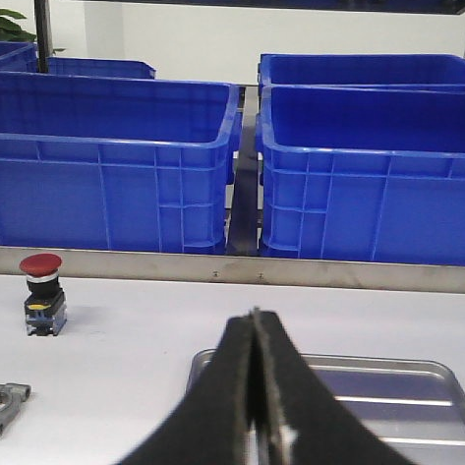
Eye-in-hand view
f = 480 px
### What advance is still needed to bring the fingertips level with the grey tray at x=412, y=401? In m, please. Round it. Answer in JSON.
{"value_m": 0.23}

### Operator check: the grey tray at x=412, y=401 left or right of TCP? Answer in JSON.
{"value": "right"}

